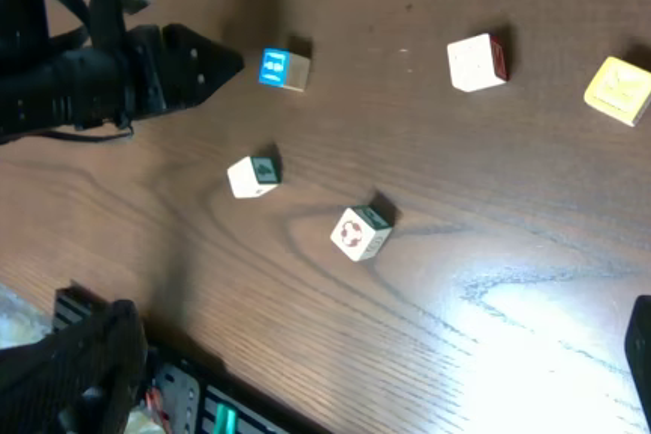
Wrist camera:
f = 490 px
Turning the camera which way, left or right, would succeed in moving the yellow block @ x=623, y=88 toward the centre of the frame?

Right

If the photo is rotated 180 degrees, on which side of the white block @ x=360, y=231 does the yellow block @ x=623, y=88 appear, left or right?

Left

